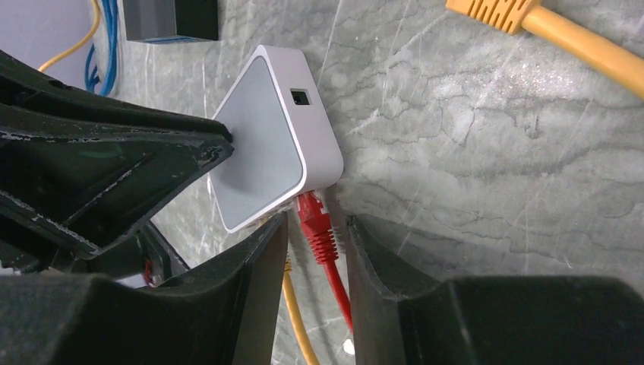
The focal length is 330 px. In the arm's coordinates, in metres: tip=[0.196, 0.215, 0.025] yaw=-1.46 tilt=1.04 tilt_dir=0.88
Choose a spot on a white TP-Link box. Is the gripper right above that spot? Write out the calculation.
White TP-Link box: at (285, 163)
Going straight down, the gripper lands at: (318, 221)
Offset right in the picture ≈ -0.010 m
Offset up in the picture ≈ 0.026 m
Picture right, in the arm's axes = (cos(yaw), sin(yaw)) = (cos(-1.46), sin(-1.46)) = (0.111, -0.994)
Picture up, in the arm's axes = (-sin(yaw), cos(yaw)) = (0.994, 0.111)
Move = offset right × picture right + offset up × picture up = -0.010 × (0.111, -0.994) + 0.026 × (0.994, 0.111) = (0.025, 0.013) m
New position = tip + move = (0.196, 0.215) + (0.025, 0.013) = (0.221, 0.228) m
Distance to move = √(0.025² + 0.013²) = 0.028 m
Lined up (within 0.02 m)? 0.028 ≥ 0.02, so no
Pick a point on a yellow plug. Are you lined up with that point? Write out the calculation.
Yellow plug: at (560, 32)
Going straight down, the gripper lands at: (318, 221)
Offset right in the picture ≈ 0.084 m
Offset up in the picture ≈ 0.068 m
Picture right, in the arm's axes = (cos(yaw), sin(yaw)) = (cos(-1.46), sin(-1.46)) = (0.111, -0.994)
Picture up, in the arm's axes = (-sin(yaw), cos(yaw)) = (0.994, 0.111)
Move = offset right × picture right + offset up × picture up = 0.084 × (0.111, -0.994) + 0.068 × (0.994, 0.111) = (0.077, -0.076) m
New position = tip + move = (0.196, 0.215) + (0.077, -0.076) = (0.273, 0.139) m
Distance to move = √(0.077² + (-0.076)²) = 0.108 m
Lined up (within 0.02 m)? 0.108 ≥ 0.02, so no
